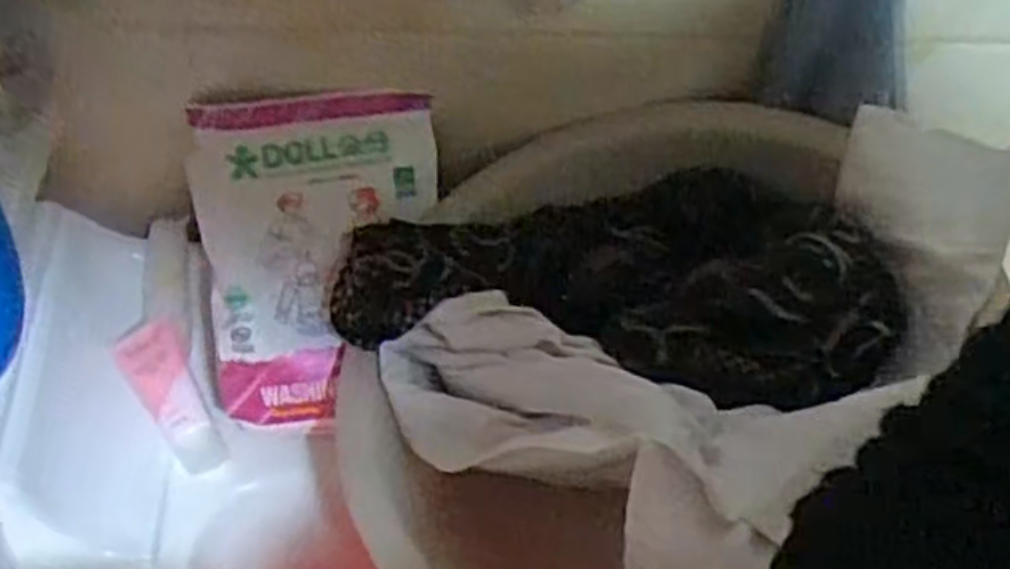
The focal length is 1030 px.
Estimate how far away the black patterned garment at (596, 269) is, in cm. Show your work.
Edge pixels: (350, 233), (907, 326)
Real span ≈ 33.2 cm
Apparent span = sqrt((907 - 350)^2 + (326 - 233)^2) = 565 px
Distance from the camera = focal length * real span / apparent span = 1030 * 33.2 / 565 = 60.5 cm
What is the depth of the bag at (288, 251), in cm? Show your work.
Edge pixels: (311, 94), (311, 427)
Real span ≈ 20.7 cm
Apparent span = 427 - 94 = 333 px
Distance from the camera = focal length * real span / apparent span = 1030 * 20.7 / 333 = 64.0 cm
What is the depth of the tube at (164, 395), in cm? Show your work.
Edge pixels: (138, 324), (198, 473)
Real span ≈ 10.4 cm
Apparent span = sqrt((198 - 138)^2 + (473 - 324)^2) = 161 px
Distance from the camera = focal length * real span / apparent span = 1030 * 10.4 / 161 = 66.5 cm
